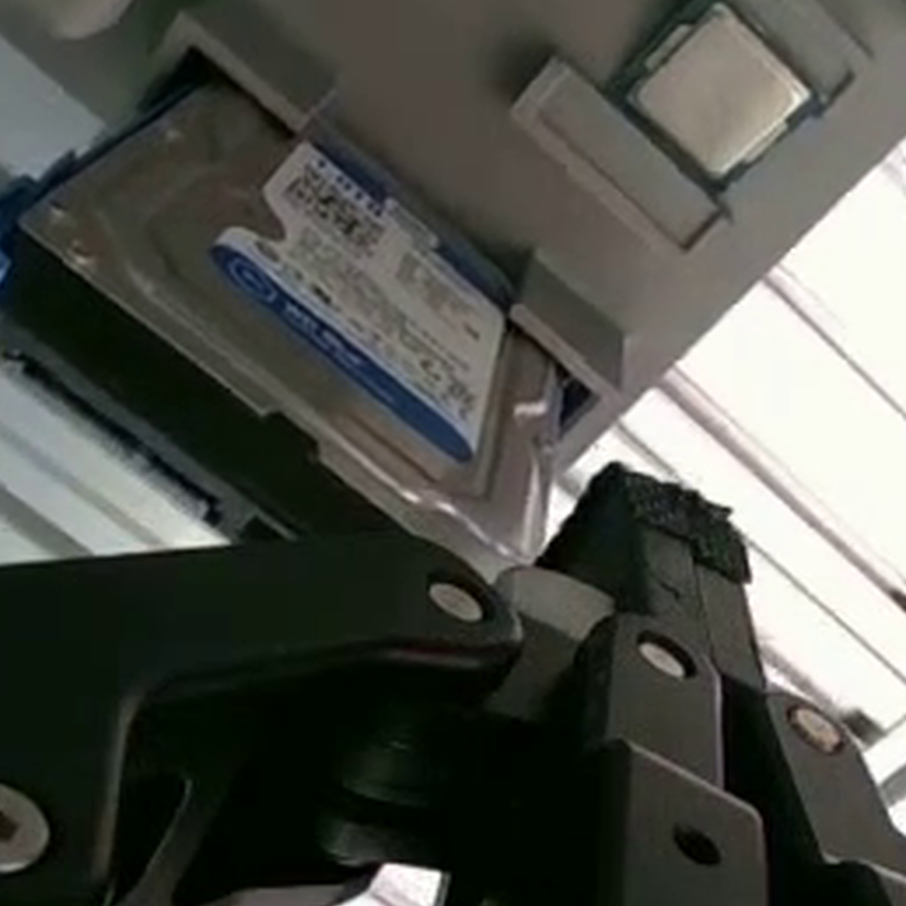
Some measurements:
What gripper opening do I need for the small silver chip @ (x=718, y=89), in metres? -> Looks like 0.034 metres.
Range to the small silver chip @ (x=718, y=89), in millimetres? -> It's 318 millimetres away.
